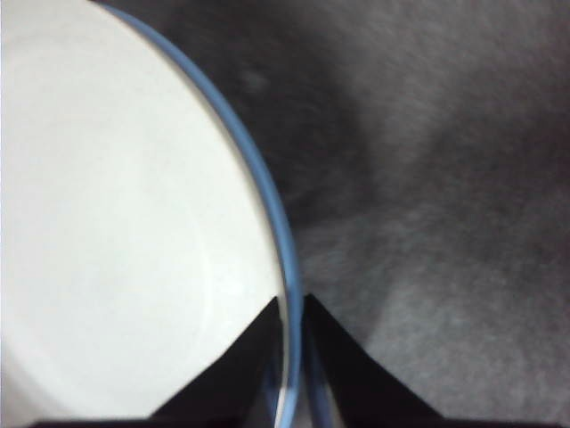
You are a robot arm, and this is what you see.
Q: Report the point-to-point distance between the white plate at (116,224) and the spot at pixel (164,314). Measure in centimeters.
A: 4.0
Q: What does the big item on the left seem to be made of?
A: It looks like smooth plastic or glazed ceramic.
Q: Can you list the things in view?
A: White dish with blue edge, black gripper tips, dark grey surface
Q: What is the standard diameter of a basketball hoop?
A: 18 inches (about 46 cm)
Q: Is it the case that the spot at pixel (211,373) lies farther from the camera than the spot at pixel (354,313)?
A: Nope
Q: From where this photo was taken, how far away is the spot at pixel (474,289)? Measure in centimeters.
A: 12.7
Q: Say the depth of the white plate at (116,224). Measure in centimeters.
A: 15.8
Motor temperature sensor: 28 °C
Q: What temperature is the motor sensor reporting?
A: The motor sensor is reporting 28 °C.
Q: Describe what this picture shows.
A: A close-up of a round white dish with a blue edge, with dark gripper tips at its rim and a mottled dark grey surface beside it.
